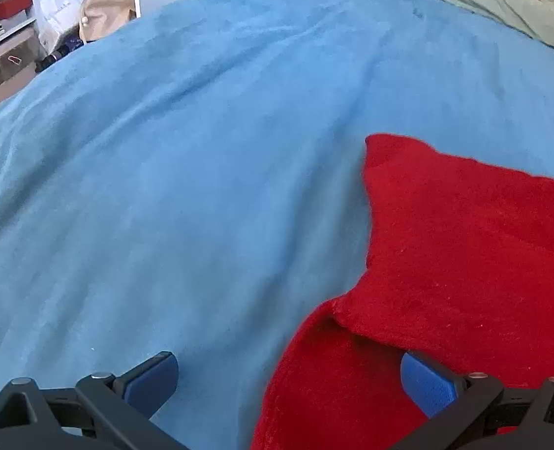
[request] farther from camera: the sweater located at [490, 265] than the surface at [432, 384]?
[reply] yes
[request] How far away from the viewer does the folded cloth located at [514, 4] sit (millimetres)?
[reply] 652 millimetres
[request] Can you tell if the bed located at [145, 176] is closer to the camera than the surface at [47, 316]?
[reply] no
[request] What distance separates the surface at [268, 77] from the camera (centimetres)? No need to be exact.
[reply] 29 centimetres
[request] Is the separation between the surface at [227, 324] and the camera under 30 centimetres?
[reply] yes
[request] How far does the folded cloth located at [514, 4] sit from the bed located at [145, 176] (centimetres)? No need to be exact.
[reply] 98 centimetres
